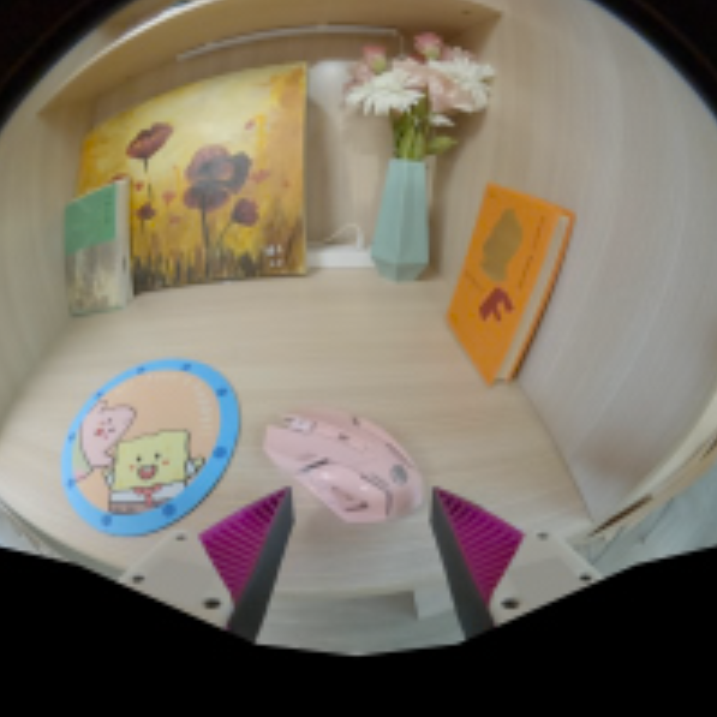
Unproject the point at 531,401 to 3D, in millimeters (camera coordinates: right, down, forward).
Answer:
(181, 44, 292)

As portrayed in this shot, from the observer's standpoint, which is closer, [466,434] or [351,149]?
[466,434]

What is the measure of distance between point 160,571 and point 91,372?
378 mm

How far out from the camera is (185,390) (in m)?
0.287

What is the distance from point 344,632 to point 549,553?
0.909 meters

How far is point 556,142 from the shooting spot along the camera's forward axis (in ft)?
0.637

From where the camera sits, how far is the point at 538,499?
20.3 centimetres

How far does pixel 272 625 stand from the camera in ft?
2.091

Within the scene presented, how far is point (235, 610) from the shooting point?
0.058 meters

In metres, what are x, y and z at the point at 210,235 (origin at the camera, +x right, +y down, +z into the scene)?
(-0.243, -0.205, 0.453)

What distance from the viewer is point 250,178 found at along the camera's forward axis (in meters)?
0.419

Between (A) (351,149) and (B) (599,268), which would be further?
(A) (351,149)

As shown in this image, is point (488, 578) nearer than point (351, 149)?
Yes

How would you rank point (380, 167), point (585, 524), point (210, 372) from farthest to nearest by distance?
point (380, 167), point (210, 372), point (585, 524)

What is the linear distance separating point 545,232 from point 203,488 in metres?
0.341

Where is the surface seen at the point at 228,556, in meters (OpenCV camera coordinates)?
(-0.044, 0.067, 0.085)

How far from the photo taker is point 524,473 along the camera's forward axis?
22.4 centimetres

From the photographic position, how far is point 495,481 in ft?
0.723

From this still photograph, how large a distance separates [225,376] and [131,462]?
0.444 feet

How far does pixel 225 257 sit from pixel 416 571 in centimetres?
50.3

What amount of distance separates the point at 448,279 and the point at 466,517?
1.465ft

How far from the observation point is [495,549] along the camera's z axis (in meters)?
0.088

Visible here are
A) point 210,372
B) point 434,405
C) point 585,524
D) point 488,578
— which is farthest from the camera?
point 210,372
